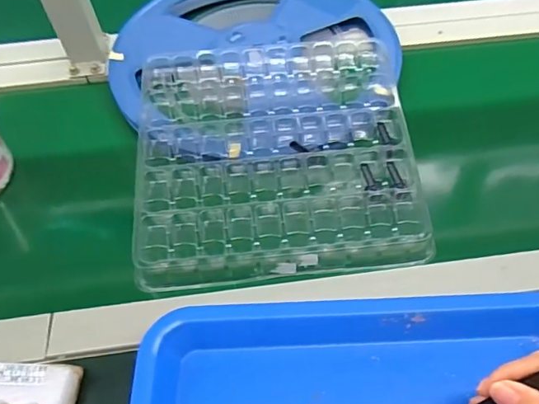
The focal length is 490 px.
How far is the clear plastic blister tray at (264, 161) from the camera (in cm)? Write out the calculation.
Endpoints: (133, 203), (427, 205)
Actual size ≈ 28.1 cm
Size in pixels = √((427 - 133)² + (205 - 203)²) = 294 px
Depth = focal length × actual size / size in pixels = 490 × 28.1 / 294 = 46.8 cm
